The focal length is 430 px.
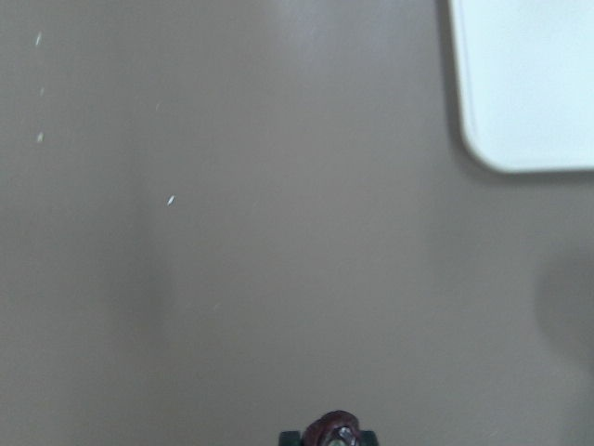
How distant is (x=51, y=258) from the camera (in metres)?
0.277

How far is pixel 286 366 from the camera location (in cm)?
28.5

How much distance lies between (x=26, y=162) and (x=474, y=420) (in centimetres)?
34.7

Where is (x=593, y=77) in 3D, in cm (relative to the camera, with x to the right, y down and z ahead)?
(23.8, -11.9, 34.5)

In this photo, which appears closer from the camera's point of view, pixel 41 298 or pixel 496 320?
pixel 41 298

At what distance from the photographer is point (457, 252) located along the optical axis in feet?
1.019

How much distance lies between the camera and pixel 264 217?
29.8cm

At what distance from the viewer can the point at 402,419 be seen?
0.949 feet

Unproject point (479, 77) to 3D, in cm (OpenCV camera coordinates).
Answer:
(14.0, -11.4, 33.2)

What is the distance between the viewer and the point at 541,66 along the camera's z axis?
0.341m

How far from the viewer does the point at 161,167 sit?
0.294 m

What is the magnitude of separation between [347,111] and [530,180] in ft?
0.486

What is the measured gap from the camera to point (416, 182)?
0.314 metres

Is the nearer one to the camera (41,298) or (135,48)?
(41,298)

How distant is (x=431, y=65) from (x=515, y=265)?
0.531ft

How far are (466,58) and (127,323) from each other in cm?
31.2

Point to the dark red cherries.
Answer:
(331, 431)
